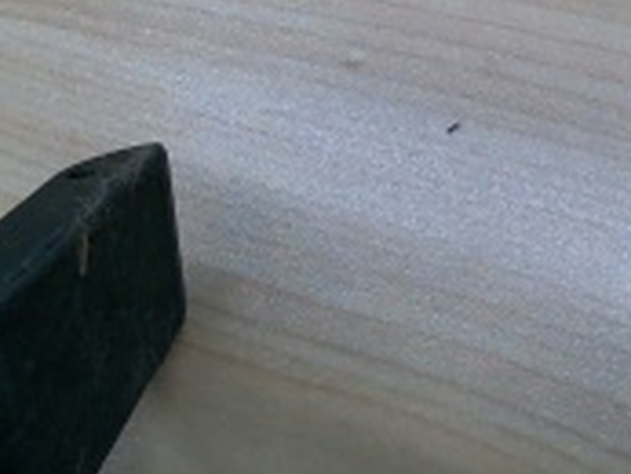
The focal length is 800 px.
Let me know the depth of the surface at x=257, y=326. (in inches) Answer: I'd estimate 4.0 inches.
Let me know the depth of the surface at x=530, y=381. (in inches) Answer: I'd estimate 3.7 inches.
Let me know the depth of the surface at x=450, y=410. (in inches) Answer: I'd estimate 3.7 inches.
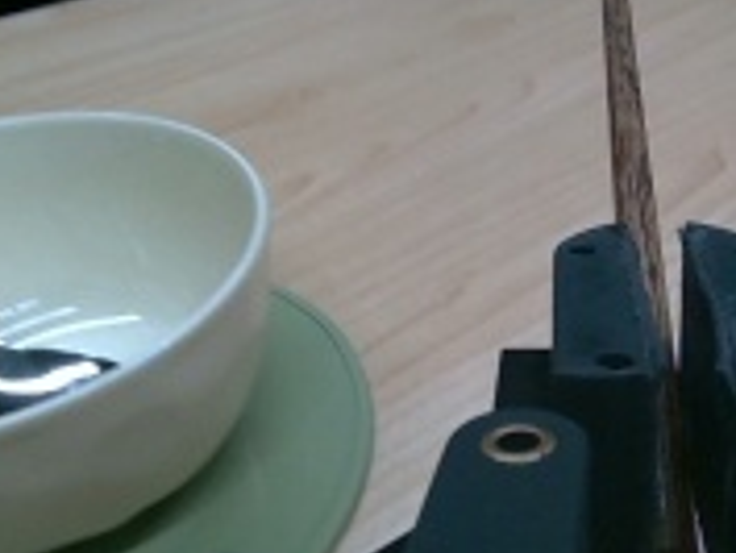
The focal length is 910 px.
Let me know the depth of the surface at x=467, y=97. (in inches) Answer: I'd estimate 15.8 inches.
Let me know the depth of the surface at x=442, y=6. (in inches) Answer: I'd estimate 19.1 inches.
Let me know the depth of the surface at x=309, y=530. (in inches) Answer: I'd estimate 9.0 inches.
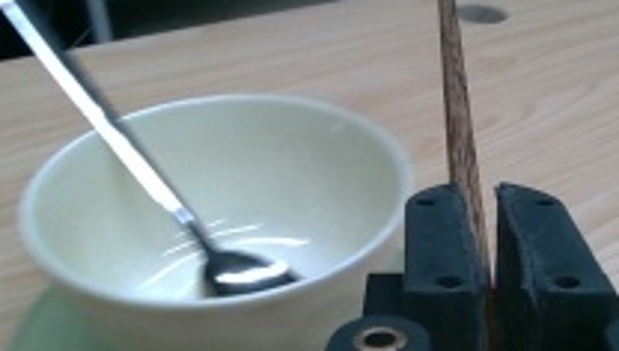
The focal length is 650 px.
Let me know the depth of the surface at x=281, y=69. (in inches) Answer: I'd estimate 18.2 inches.
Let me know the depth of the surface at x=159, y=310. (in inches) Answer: I'd estimate 6.8 inches.
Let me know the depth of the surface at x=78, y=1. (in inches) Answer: I'd estimate 68.3 inches.
